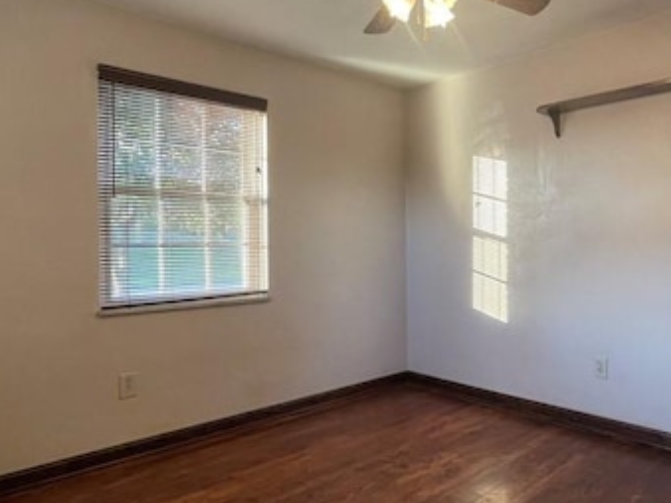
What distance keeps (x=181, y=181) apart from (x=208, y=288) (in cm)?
67

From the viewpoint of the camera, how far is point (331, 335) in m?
4.08

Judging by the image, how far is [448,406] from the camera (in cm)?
375

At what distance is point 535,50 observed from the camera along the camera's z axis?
337cm

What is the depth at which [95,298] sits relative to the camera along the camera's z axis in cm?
314

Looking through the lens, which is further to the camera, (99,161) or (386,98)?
(386,98)

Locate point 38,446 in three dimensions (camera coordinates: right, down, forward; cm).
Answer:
(-141, 96, 300)

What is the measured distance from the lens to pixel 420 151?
433 cm

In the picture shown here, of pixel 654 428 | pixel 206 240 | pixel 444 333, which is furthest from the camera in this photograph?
pixel 444 333

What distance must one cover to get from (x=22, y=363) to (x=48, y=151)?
1048 mm

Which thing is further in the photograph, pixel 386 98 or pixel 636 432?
pixel 386 98

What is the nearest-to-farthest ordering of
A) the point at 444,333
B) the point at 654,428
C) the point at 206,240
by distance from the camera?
the point at 654,428 < the point at 206,240 < the point at 444,333

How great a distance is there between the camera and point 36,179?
117 inches

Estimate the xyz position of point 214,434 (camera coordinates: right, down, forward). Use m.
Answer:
(-0.69, 1.12, 3.52)

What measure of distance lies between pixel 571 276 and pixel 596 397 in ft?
2.52

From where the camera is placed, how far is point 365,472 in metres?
2.79

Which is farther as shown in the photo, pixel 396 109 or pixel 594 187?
pixel 396 109

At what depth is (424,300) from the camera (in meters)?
4.34

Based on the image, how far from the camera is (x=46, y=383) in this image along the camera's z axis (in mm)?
3027

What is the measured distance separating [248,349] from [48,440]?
1119mm

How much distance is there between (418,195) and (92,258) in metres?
2.37

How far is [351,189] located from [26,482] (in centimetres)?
257

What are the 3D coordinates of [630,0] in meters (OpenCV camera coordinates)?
(1.57, -1.34, 2.56)
